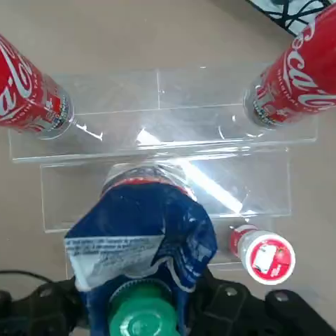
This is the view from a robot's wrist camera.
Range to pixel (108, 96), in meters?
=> 0.25 m.
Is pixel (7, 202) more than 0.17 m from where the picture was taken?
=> Yes.
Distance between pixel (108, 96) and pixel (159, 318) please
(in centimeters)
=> It comes to 20 cm.
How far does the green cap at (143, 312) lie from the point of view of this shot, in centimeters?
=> Close to 9 cm.
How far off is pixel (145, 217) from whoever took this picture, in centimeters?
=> It's about 10 cm away.
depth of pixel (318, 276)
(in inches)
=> About 16 in.
